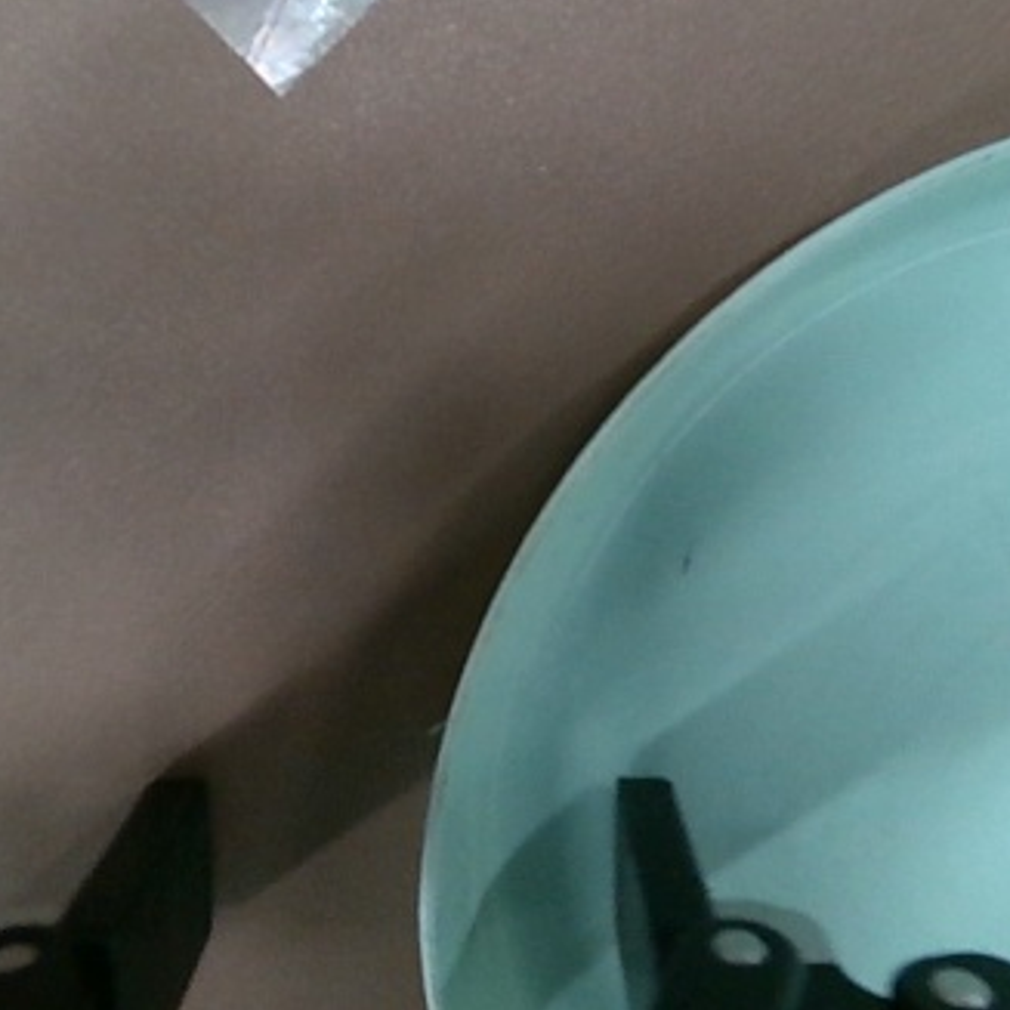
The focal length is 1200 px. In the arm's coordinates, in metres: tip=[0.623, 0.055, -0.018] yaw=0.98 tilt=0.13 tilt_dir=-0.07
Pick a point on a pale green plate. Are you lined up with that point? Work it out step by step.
Pale green plate: at (1008, 572)
Where the gripper would land: (410, 839)
Offset right in the picture ≈ 0.074 m
Offset up in the picture ≈ 0.041 m
Picture right, in the arm's axes = (cos(yaw), sin(yaw)) = (cos(0.98), sin(0.98)) = (0.557, 0.830)
Picture up, in the arm's axes = (-sin(yaw), cos(yaw)) = (-0.830, 0.557)
Move = offset right × picture right + offset up × picture up = 0.074 × (0.557, 0.830) + 0.041 × (-0.830, 0.557) = (0.007, 0.084) m
New position = tip + move = (0.623, 0.055) + (0.007, 0.084) = (0.630, 0.139) m
Distance to move = √(0.007² + 0.084²) = 0.084 m
Lined up (within 0.02 m)? 0.084 ≥ 0.02, so no
